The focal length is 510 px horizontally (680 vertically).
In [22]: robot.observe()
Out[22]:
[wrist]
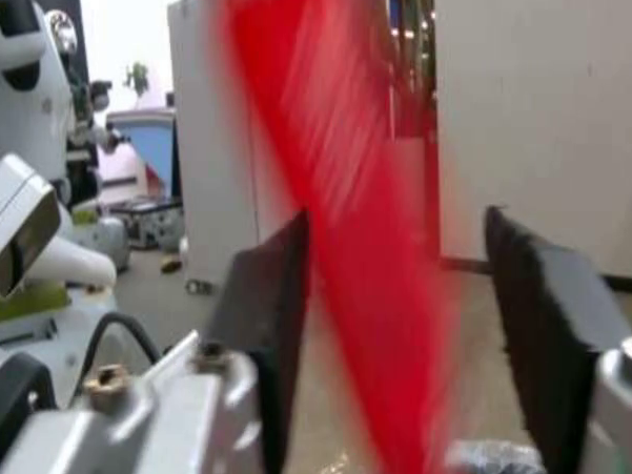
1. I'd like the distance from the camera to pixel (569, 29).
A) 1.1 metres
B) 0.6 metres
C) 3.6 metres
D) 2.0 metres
D
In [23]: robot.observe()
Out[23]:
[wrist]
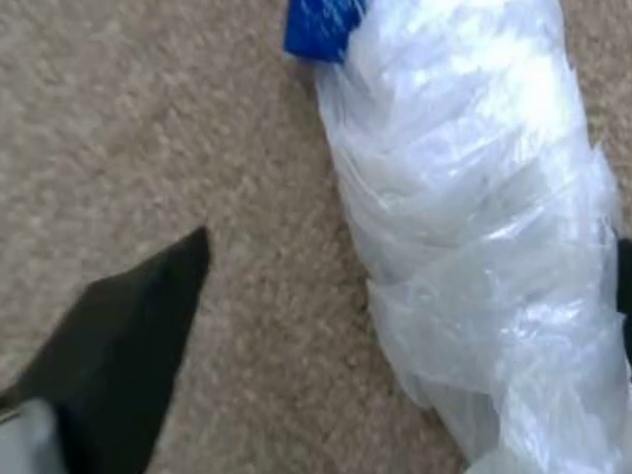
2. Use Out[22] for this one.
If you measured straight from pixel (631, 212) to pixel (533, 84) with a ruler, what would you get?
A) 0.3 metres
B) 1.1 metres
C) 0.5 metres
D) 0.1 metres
C
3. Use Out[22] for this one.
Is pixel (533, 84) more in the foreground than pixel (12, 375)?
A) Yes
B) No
B
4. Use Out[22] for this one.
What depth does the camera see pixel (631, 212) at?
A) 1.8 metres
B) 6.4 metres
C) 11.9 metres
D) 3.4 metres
A
